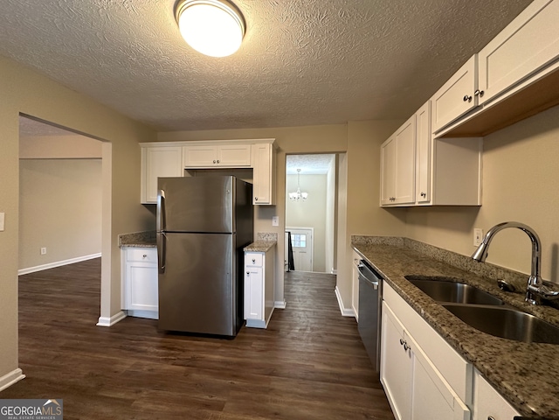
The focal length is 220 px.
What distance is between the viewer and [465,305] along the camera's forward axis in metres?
1.16

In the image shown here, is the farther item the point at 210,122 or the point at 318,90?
the point at 210,122

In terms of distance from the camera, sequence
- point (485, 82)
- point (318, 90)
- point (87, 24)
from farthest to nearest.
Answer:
point (318, 90)
point (87, 24)
point (485, 82)

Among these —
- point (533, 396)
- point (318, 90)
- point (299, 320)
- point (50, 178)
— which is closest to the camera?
point (533, 396)

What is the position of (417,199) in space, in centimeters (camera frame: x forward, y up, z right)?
(181, 8, 112)

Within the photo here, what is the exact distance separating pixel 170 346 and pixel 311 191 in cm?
581

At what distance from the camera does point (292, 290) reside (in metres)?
3.71

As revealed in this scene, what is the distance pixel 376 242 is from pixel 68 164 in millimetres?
6569

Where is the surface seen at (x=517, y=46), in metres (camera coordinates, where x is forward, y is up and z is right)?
(0.94, 0.69, 1.01)

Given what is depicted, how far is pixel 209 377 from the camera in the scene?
179 centimetres

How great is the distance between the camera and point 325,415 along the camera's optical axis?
4.83ft

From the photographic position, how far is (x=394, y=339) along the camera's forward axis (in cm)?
143

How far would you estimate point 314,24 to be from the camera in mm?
1321

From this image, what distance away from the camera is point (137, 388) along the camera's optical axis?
1.66 m

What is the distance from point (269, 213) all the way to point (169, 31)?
2107 millimetres

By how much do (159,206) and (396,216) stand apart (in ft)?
9.06

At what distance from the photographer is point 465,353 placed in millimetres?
746

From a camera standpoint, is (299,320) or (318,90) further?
(299,320)

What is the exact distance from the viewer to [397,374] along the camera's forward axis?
4.44 ft

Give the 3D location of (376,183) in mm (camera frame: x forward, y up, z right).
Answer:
(2812, 336, 1230)

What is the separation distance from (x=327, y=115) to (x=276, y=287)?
229cm

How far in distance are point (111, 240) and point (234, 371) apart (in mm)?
1972

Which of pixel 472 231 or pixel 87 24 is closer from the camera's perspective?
pixel 87 24
